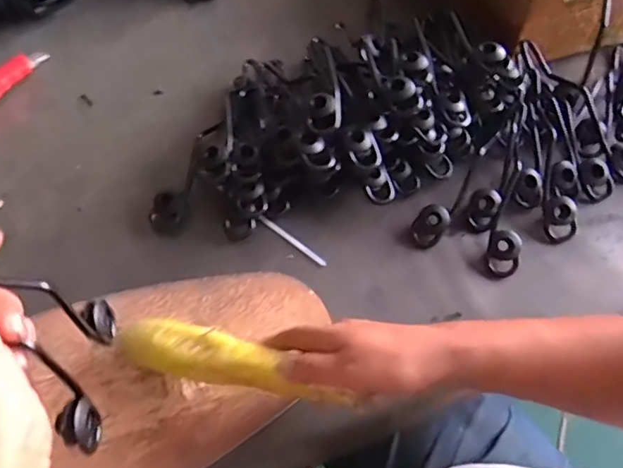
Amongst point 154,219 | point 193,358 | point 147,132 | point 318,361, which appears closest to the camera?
point 318,361

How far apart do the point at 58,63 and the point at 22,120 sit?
97 millimetres

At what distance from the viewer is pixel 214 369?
18.09 inches

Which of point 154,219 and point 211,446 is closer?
point 211,446

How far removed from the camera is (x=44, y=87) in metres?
0.67

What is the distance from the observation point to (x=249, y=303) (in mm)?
551

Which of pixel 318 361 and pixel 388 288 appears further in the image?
pixel 388 288

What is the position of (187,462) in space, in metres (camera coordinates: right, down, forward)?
(-0.113, 0.206, 0.484)

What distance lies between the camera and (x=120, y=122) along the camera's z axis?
0.66 m

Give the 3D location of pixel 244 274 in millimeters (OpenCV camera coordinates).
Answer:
(-72, 44, 567)

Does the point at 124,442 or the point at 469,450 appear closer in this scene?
the point at 124,442

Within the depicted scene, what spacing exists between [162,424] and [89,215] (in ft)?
0.85

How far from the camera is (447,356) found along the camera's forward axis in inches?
15.90

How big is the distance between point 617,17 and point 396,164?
14.84 inches

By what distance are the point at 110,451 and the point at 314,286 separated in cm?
25.0

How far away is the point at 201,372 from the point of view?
0.46 metres

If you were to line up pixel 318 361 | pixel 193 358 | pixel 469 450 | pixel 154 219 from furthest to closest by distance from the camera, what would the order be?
pixel 154 219 > pixel 469 450 > pixel 193 358 > pixel 318 361

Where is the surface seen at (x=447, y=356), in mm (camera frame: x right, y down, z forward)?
(103, 93, 404)

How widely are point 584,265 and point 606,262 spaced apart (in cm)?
2.6

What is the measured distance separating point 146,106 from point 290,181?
9.37 inches

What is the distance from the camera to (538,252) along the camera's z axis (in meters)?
0.59

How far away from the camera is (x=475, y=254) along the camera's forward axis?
1.922 feet

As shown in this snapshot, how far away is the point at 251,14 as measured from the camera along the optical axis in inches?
29.46
